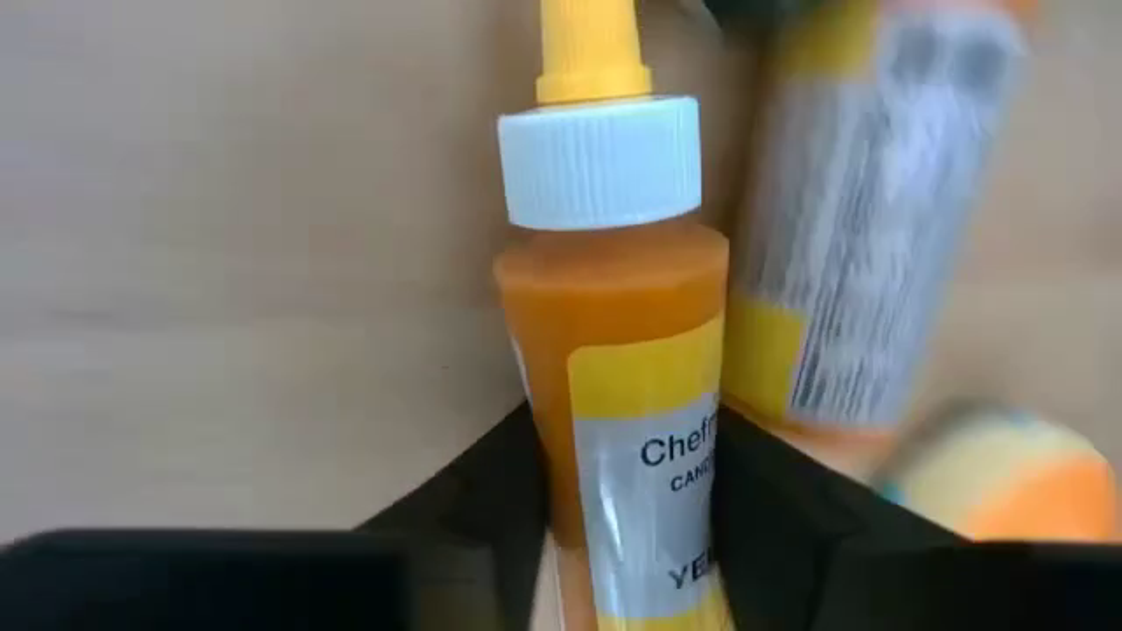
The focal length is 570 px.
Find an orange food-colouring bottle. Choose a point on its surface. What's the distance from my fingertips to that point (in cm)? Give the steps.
Where the fingertips would meet: pixel (618, 421), depth: about 11.0 cm
Orange food-colouring bottle: pixel (609, 277), depth: about 6.8 cm
Forward = object depth - fingertip depth = 6.8 - 11.0 = -4.2 cm
Right of the fingertips: about -0.5 cm
Down from the fingertips: about -2.4 cm
Distance = sqrt(forward^2 + right^2 + down^2) = sqrt((-4.2)^2 + (-0.5)^2 + (-2.4)^2) = 4.9 cm
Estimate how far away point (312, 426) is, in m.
0.083
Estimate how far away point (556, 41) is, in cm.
6.8
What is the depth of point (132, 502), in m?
0.077
